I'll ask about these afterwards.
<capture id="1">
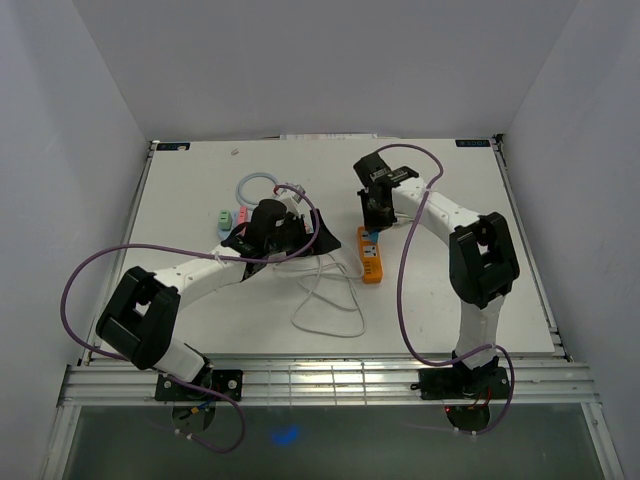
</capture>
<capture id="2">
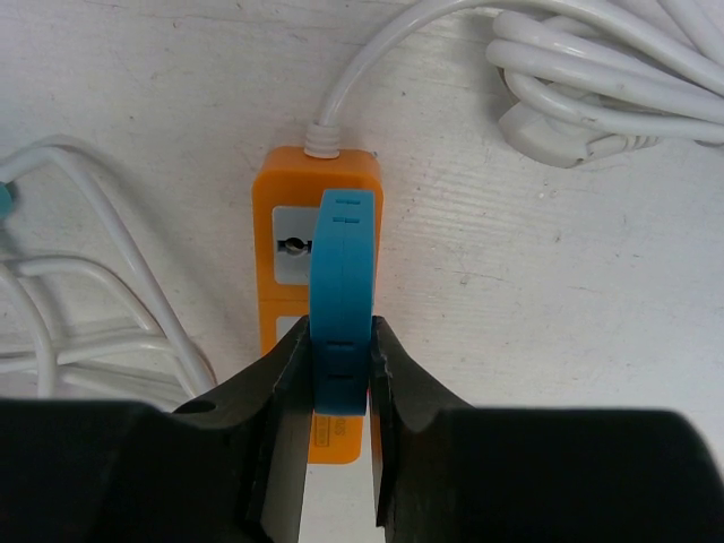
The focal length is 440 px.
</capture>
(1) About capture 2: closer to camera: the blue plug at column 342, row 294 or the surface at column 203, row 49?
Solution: blue plug at column 342, row 294
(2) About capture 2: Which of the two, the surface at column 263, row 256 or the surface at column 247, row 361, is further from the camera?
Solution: surface at column 247, row 361
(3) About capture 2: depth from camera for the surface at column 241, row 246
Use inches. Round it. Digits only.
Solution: 8
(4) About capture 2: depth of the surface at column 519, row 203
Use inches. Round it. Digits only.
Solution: 8
